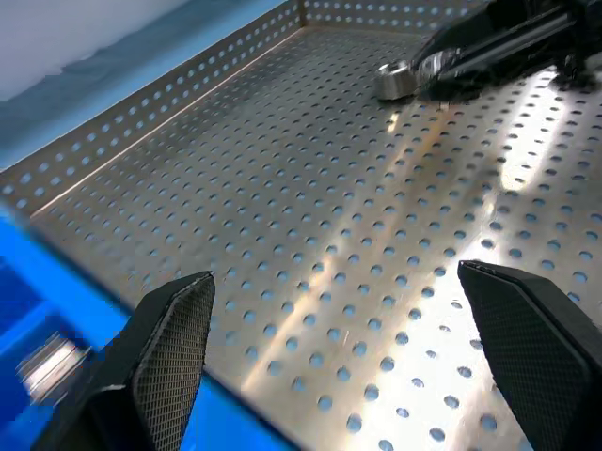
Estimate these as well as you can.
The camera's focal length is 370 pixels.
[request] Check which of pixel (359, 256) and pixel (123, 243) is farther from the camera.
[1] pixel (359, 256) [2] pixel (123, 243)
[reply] 2
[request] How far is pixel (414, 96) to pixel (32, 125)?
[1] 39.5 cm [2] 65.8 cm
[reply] 1
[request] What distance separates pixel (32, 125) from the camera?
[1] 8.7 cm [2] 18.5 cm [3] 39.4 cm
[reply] 3
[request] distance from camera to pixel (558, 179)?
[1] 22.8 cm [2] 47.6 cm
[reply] 1
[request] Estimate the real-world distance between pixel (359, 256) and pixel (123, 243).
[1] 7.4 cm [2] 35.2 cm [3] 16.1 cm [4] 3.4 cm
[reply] 3
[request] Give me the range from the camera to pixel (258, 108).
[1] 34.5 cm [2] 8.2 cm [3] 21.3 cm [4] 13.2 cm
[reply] 1
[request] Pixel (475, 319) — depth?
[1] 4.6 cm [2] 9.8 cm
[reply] 2
